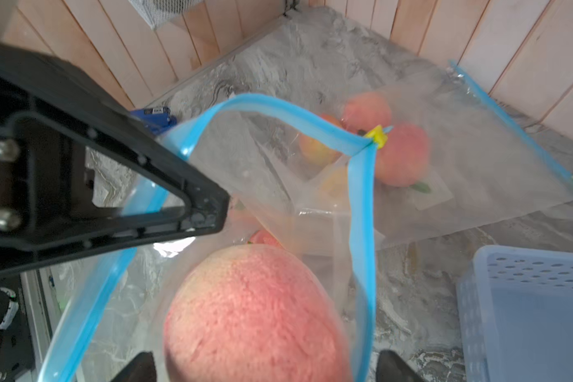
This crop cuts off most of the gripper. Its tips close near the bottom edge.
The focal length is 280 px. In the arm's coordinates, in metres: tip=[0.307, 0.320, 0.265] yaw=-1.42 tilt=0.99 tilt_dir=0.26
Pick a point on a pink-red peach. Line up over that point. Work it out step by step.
Pink-red peach: pixel (255, 352)
Going straight down, the gripper lands at: (268, 368)
Error right in the image ~ -0.001 m
Error up in the image ~ 0.003 m
Image right, in the arm's axes = (cos(yaw), sin(yaw)) = (cos(-1.42), sin(-1.42)) = (0.150, -0.989)
Image up, in the arm's axes = (-sin(yaw), cos(yaw)) = (0.989, 0.150)
Move = error right * image right + error up * image up = -0.001 * (0.150, -0.989) + 0.003 * (0.989, 0.150) = (0.003, 0.001) m
Goal = tip + move = (0.307, 0.320) + (0.003, 0.001) = (0.310, 0.321) m
Length of the move = sqrt(0.003**2 + 0.001**2) = 0.003 m
Lined up before the move (within 0.02 m)? 0.003 < 0.02, so yes
